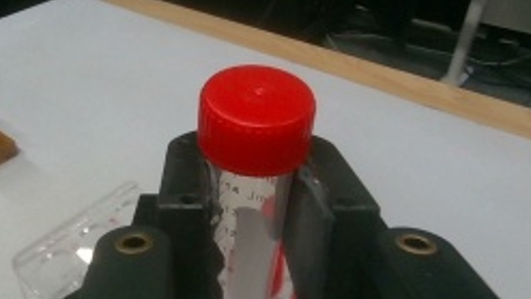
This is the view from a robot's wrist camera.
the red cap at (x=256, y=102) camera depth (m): 0.07
